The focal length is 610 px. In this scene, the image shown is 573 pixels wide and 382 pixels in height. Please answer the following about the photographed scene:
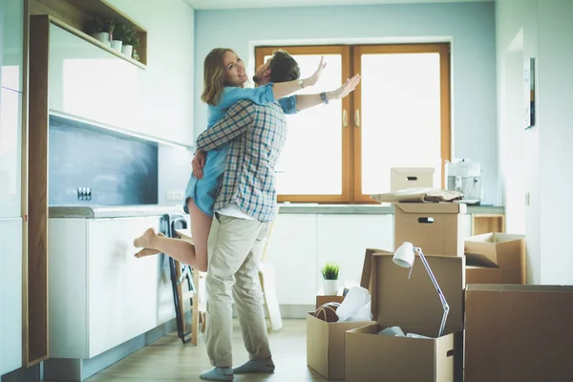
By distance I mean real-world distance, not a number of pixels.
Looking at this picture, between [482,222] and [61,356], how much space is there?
304cm

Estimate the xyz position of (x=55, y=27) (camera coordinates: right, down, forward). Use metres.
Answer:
(-1.07, -0.76, 2.86)

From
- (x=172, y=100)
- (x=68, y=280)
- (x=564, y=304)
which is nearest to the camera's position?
(x=564, y=304)

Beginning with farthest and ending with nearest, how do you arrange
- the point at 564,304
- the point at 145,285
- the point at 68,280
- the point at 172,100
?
the point at 172,100, the point at 145,285, the point at 68,280, the point at 564,304

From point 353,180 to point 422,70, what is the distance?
1.07m

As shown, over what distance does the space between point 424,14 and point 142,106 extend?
94.6 inches

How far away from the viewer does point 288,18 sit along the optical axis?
502 cm

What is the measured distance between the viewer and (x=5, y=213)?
2463 mm

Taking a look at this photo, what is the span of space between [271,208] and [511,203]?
2.33 meters

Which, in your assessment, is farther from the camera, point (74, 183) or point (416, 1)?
point (416, 1)

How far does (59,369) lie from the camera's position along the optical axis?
2.81 m

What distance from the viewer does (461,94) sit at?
15.9 ft

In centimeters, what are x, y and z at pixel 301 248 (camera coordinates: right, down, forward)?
(11, 43, 455)

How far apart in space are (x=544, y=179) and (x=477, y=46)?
181cm

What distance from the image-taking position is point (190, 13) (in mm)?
4977

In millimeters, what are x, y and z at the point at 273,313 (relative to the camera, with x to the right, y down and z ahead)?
(-86, 822, 4121)

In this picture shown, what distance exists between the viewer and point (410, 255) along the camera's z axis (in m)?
2.17

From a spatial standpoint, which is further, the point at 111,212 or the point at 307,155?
the point at 307,155

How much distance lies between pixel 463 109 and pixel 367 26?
102 cm

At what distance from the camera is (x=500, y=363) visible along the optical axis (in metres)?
2.32

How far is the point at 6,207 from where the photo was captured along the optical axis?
247cm

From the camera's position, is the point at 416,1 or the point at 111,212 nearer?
the point at 111,212

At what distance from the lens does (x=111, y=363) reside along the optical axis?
3.11 meters
